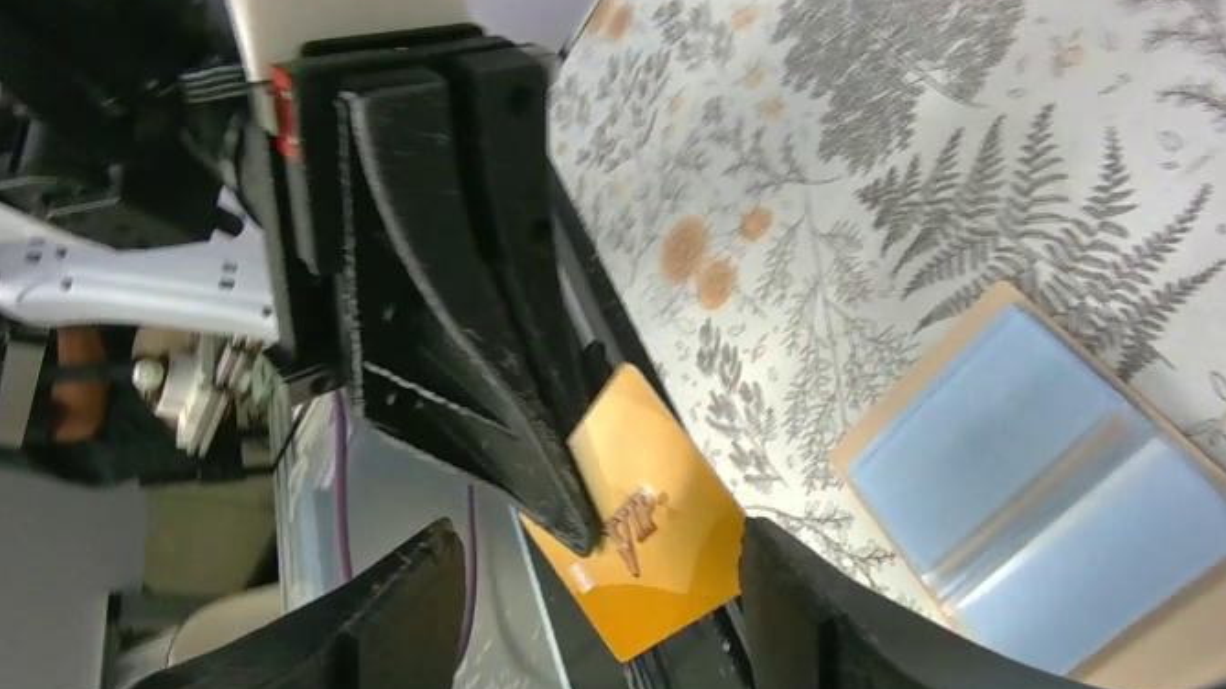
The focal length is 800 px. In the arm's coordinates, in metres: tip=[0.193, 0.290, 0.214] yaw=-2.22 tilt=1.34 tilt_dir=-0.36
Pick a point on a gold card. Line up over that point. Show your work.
Gold card: at (655, 576)
Spot straight below the gripper: (1073, 600)
Offset right in the image ≈ -0.028 m
Offset up in the image ≈ -0.003 m
Image right, in the arm's axes = (cos(yaw), sin(yaw)) = (cos(-2.22), sin(-2.22)) = (-0.605, -0.797)
Image up, in the arm's axes = (-sin(yaw), cos(yaw)) = (0.797, -0.605)
Move = offset right × image right + offset up × image up = -0.028 × (-0.605, -0.797) + (-0.003) × (0.797, -0.605) = (0.015, 0.024) m
Target = tip + move = (0.193, 0.290) + (0.015, 0.024) = (0.208, 0.314) m
Distance to move = √(0.015² + 0.024²) = 0.028 m
Lined up before the move (within 0.02 m)? 0.028 ≥ 0.02, so no
